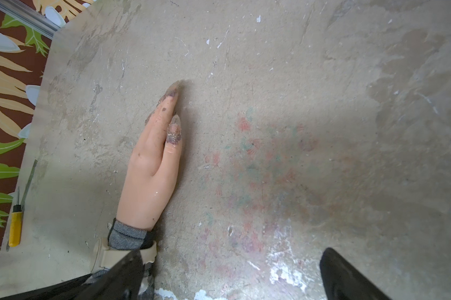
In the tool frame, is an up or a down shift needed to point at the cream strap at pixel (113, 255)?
Down

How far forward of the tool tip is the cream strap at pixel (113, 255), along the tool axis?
6.5 cm

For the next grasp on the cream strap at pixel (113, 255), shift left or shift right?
Left

